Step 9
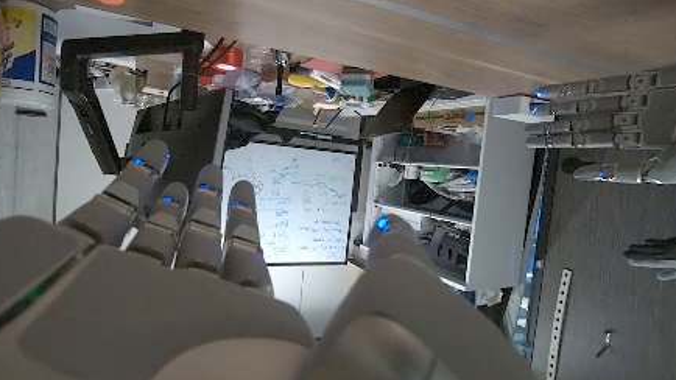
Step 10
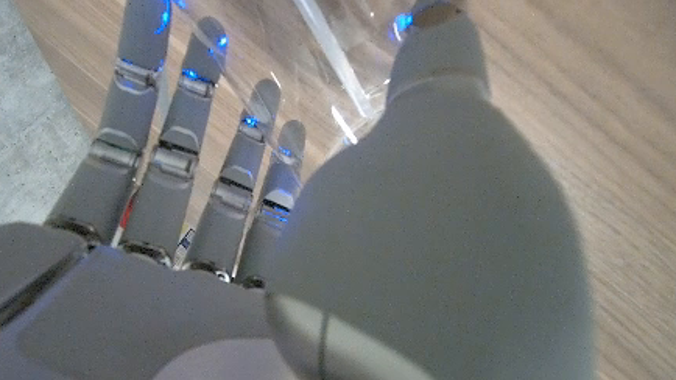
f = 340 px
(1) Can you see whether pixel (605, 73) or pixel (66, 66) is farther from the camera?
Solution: pixel (66, 66)
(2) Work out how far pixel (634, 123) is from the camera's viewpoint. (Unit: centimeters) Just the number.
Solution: 14.3
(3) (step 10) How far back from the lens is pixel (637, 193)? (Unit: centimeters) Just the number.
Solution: 16.2
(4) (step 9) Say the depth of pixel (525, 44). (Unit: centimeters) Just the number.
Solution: 63.2
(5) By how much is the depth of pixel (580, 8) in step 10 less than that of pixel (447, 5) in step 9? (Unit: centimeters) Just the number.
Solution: 36.8
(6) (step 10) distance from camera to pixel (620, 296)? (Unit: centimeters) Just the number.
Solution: 21.0
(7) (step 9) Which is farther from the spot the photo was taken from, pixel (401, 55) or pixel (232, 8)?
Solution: pixel (401, 55)
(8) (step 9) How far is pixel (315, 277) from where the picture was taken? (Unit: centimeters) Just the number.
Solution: 279.9
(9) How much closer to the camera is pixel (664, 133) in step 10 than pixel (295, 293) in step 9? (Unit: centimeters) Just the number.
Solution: 257.8
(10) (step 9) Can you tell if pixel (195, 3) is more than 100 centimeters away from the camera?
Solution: nope
